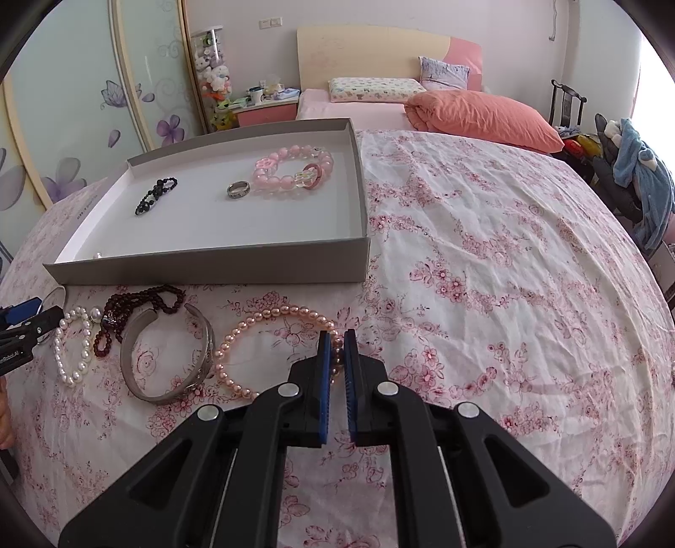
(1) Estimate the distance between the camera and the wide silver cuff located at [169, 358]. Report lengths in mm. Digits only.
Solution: 123
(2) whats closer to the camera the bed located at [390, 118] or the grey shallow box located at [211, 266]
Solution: grey shallow box
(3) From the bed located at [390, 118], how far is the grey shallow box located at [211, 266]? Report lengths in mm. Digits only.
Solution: 1360
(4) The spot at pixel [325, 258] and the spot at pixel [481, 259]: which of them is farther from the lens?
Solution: spot at pixel [481, 259]
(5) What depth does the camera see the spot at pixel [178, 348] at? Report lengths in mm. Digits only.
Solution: 127
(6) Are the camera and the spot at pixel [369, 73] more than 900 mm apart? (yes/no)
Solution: yes
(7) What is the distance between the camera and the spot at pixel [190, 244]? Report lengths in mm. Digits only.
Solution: 180
